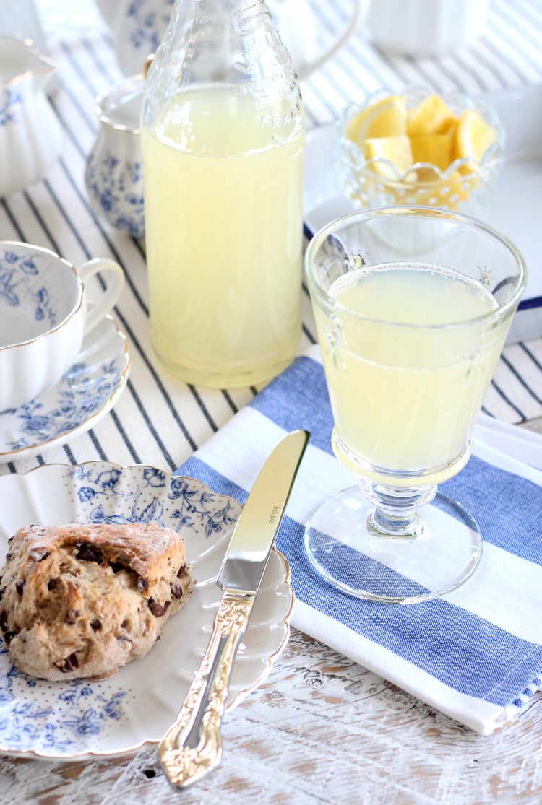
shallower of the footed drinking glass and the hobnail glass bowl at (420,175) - The footed drinking glass.
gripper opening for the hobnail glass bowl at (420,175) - 0.08m.
